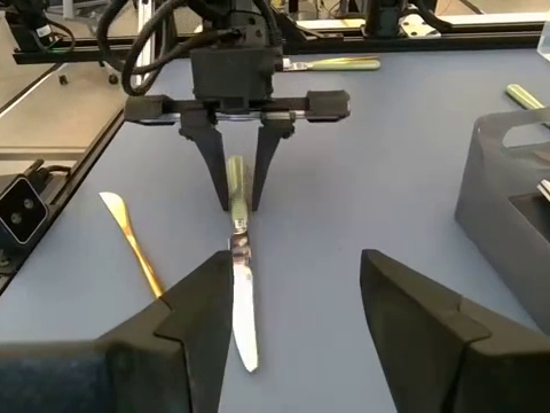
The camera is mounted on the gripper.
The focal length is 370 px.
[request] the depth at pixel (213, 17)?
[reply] 10.4 inches
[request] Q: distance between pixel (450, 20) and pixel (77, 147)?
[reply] 82.6 inches
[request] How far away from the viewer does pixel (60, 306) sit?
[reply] 10.5 inches
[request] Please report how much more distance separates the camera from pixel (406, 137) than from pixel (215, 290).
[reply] 13.2 inches
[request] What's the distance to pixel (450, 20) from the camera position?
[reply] 26.1 inches
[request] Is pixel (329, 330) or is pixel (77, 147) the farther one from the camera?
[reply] Pixel (77, 147)
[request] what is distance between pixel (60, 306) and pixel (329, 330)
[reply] 7.7 inches
